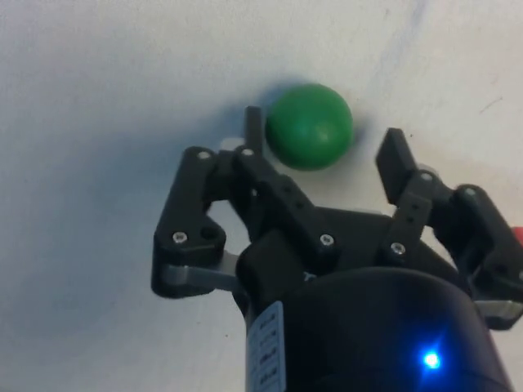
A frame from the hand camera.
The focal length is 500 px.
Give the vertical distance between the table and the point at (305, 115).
Its height is 3.7 centimetres.
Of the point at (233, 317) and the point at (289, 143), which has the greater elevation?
It's the point at (289, 143).
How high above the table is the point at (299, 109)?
It's 3.4 centimetres up.
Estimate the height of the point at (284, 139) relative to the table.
It's 3.9 centimetres up.
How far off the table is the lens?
The camera is at 24.2 centimetres.
